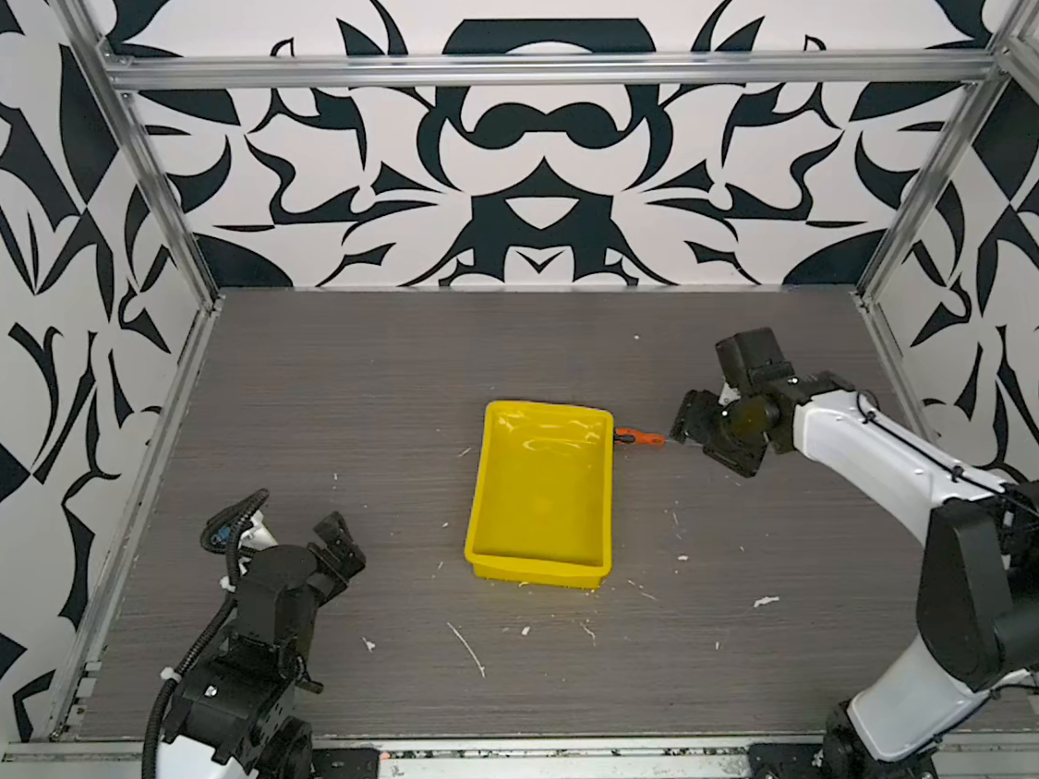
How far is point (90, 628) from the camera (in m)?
0.91
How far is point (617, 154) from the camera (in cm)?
108.3
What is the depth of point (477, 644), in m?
0.85
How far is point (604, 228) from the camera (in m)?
1.19
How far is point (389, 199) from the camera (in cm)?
112.5
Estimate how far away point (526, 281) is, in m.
1.27
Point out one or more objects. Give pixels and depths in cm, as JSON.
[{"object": "orange handled screwdriver", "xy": [624, 436], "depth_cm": 101.5}, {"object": "yellow plastic bin", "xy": [541, 497], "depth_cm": 98.8}]
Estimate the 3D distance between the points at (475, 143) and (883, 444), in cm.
73.1
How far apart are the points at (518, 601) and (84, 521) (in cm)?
58.5
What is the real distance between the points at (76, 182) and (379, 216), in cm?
43.2
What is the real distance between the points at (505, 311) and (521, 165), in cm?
28.1
